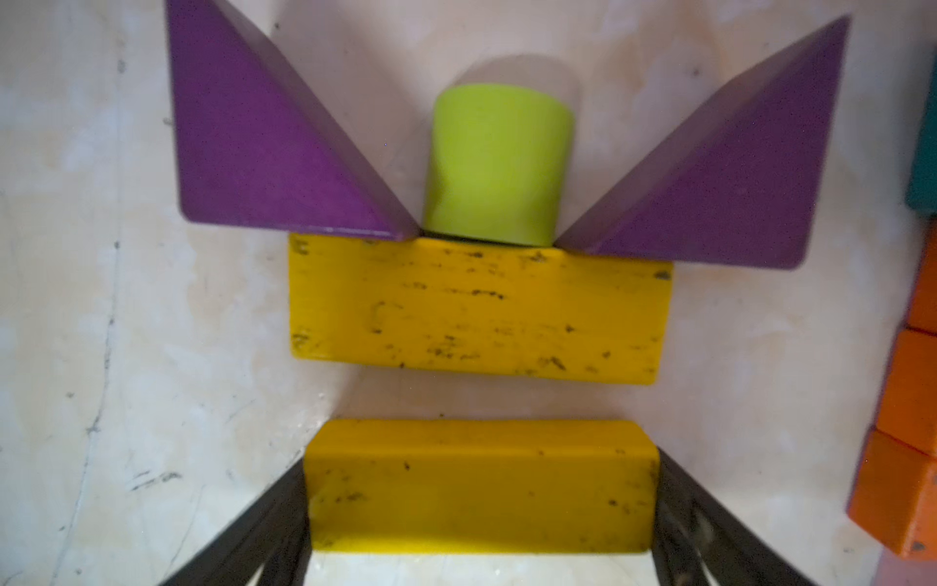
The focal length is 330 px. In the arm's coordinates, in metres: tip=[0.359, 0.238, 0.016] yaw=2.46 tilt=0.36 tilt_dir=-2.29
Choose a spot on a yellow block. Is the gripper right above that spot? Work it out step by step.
Yellow block: pixel (478, 487)
Where the gripper would land: (470, 477)
Gap right in the picture ~ 0.002 m
Gap up in the picture ~ 0.007 m (measured in the arm's xy plane; from this camera angle, the point appears below the landing spot)
Picture right, in the arm's axes = (cos(yaw), sin(yaw)) = (cos(2.46), sin(2.46)) = (-0.777, 0.630)
Picture up, in the arm's axes = (-sin(yaw), cos(yaw)) = (-0.630, -0.777)
Move = gap right * picture right + gap up * picture up = 0.002 * (-0.777, 0.630) + 0.007 * (-0.630, -0.777) = (-0.006, -0.004) m
Goal = tip + move = (0.359, 0.238) + (-0.006, -0.004) = (0.353, 0.234) m
Length of the move = sqrt((-0.006)**2 + (-0.004)**2) = 0.007 m
Lined up (within 0.02 m)? 0.007 < 0.02, so yes
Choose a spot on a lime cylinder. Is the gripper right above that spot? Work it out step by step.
Lime cylinder: pixel (497, 161)
Where the gripper would land: (470, 477)
Gap right in the picture ~ 0.005 m
Gap up in the picture ~ 0.078 m
Picture right, in the arm's axes = (cos(yaw), sin(yaw)) = (cos(2.46), sin(2.46)) = (-0.777, 0.630)
Picture up, in the arm's axes = (-sin(yaw), cos(yaw)) = (-0.630, -0.777)
Move = gap right * picture right + gap up * picture up = 0.005 * (-0.777, 0.630) + 0.078 * (-0.630, -0.777) = (-0.053, -0.057) m
Goal = tip + move = (0.359, 0.238) + (-0.053, -0.057) = (0.306, 0.181) m
Length of the move = sqrt((-0.053)**2 + (-0.057)**2) = 0.078 m
Lined up (within 0.02 m)? 0.078 >= 0.02, so no
